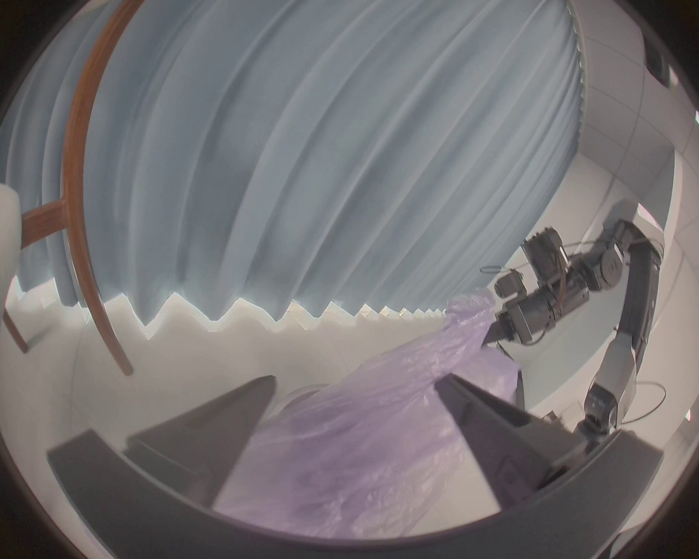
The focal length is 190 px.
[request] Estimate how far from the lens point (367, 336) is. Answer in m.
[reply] Roughly 0.858 m.
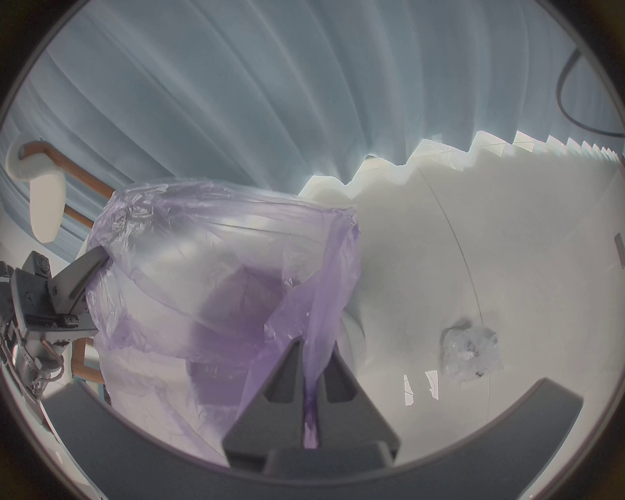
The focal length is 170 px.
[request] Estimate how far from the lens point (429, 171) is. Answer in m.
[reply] Roughly 0.376 m.
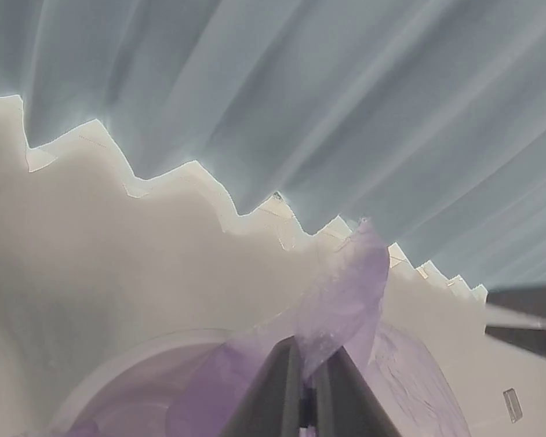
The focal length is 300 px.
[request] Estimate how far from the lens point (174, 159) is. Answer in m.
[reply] Roughly 0.523 m.
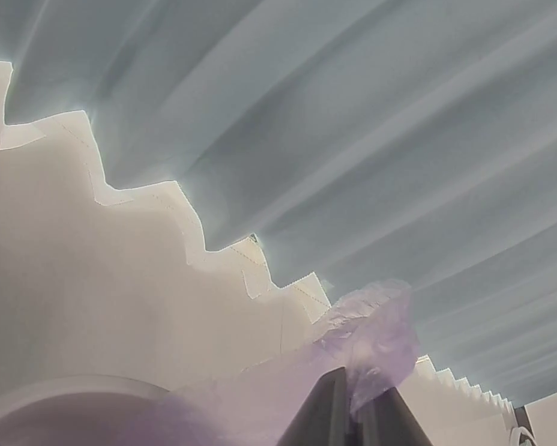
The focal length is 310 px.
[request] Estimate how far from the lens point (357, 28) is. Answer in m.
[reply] Roughly 0.365 m.
